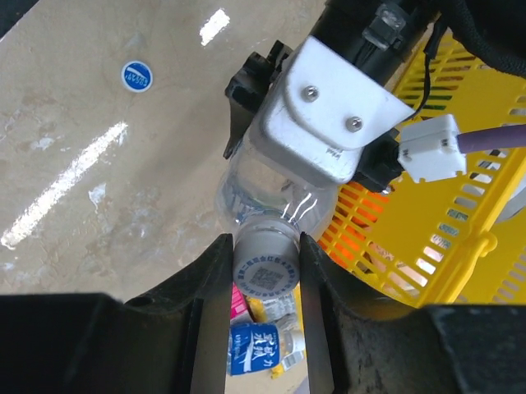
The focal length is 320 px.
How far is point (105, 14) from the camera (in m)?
0.29
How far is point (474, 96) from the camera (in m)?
0.39
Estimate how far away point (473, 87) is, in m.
0.40
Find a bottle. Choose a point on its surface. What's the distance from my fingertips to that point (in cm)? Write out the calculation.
Where the fingertips would meet: at (266, 240), depth ≈ 14.9 cm
Bottle: at (258, 345), depth ≈ 44.7 cm
Ahead = object depth - fingertip depth = 44.7 - 14.9 = 29.8 cm
Right of the fingertips ≈ -1.4 cm
Down from the fingertips ≈ 18.1 cm
Distance = sqrt(ahead^2 + right^2 + down^2) = sqrt(29.8^2 + (-1.4)^2 + 18.1^2) = 34.9 cm
